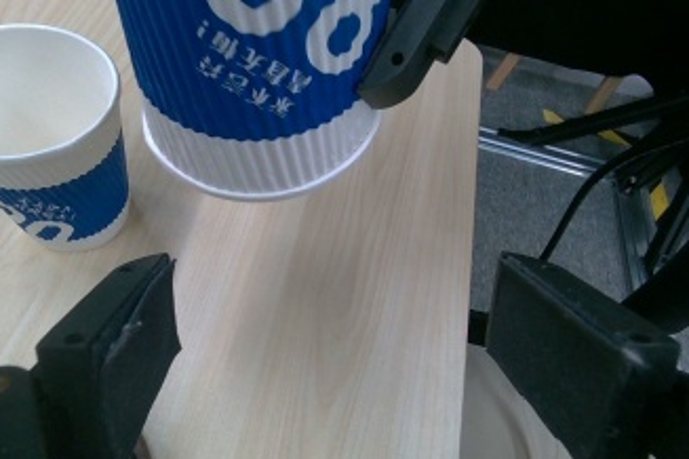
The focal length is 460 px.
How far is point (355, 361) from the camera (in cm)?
24.3
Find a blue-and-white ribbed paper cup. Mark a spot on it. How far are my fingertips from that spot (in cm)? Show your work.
Where the fingertips would meet: at (328, 283), depth ≈ 11.4 cm
Blue-and-white ribbed paper cup: at (264, 85), depth ≈ 10.4 cm
Ahead = object depth − fingertip depth = 10.4 − 11.4 = -1.0 cm
Right of the fingertips ≈ -1.5 cm
Down from the fingertips ≈ -4.6 cm
Total distance = √(ahead² + right² + down²) = √((-1.0)² + (-1.5)² + (-4.6)²) = 4.9 cm
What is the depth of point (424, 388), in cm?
24.1
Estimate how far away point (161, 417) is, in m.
0.217
